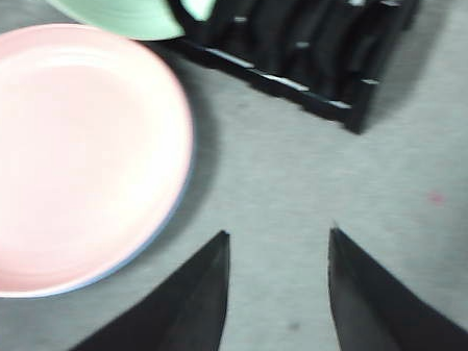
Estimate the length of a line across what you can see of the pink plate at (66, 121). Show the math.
Physical size ~ 19.6 cm
Edge pixels: (64, 24), (64, 291)
Size in pixels = 291 - 24 = 267 px
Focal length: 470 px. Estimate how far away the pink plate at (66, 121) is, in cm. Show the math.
Depth = focal length * physical size / size in pixels = 470 * 19.6 / 267 = 34.5 cm
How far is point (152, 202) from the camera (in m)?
0.334
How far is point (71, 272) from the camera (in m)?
0.312
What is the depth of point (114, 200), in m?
0.339
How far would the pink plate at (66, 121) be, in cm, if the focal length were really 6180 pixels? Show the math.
Depth = focal length * physical size / size in pixels = 6180 * 19.6 / 267 = 453.7 cm
